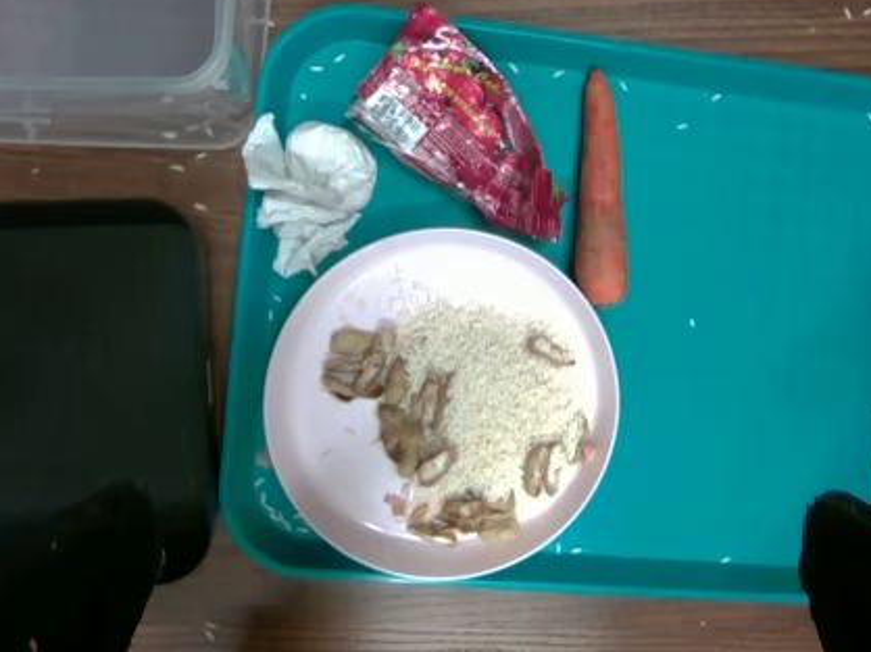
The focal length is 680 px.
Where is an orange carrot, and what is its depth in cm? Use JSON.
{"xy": [599, 246], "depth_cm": 35.7}
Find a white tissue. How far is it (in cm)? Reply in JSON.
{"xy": [311, 180], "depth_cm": 33.2}
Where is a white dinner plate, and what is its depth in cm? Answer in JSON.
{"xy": [451, 265], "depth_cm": 36.3}
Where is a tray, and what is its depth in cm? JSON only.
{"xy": [776, 151], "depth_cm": 39.2}
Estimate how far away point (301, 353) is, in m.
0.355
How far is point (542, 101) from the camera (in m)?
0.376
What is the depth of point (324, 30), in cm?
35.5
